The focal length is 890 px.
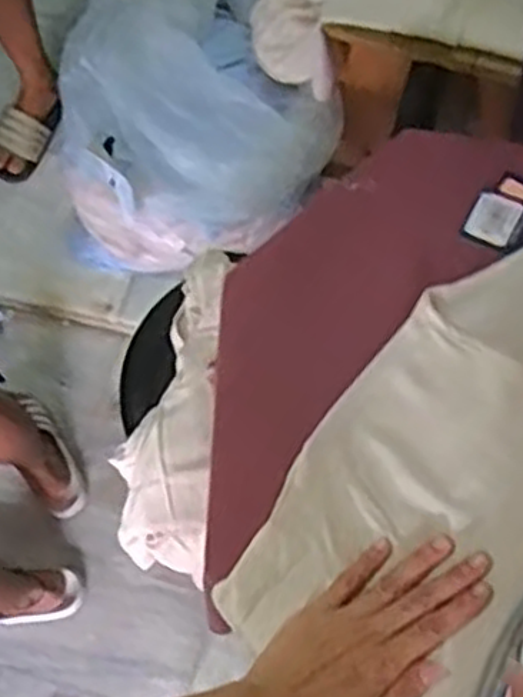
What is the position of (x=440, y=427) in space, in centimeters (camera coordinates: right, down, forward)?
(12.3, 5.5, 60.3)

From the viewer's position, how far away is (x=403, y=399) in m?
0.61

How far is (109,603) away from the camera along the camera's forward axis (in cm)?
141.0

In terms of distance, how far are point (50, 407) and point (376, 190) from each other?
3.365ft

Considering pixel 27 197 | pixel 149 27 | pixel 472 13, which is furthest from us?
pixel 27 197

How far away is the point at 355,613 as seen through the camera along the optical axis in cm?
55.6

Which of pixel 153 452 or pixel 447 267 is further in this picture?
pixel 153 452

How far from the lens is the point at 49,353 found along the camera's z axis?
1.58 metres

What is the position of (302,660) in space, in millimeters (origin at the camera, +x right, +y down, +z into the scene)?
(26, 198, 546)

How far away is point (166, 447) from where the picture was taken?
36.77 inches

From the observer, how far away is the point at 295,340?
641 millimetres

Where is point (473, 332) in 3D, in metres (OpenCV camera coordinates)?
(0.148, -0.011, 0.616)

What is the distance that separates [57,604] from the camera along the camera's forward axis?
1.38 metres

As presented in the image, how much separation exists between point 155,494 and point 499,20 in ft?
2.23

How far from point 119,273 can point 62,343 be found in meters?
0.16

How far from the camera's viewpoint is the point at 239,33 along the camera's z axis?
1391 mm

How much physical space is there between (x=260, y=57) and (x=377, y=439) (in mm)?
879

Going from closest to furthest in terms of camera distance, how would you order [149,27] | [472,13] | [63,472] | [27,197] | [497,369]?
[497,369], [472,13], [149,27], [63,472], [27,197]

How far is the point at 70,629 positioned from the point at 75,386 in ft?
1.37

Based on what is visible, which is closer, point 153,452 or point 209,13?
point 153,452

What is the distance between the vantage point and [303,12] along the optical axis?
134.6cm

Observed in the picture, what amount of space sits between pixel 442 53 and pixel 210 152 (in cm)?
36.3

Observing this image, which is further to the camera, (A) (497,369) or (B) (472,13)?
(B) (472,13)
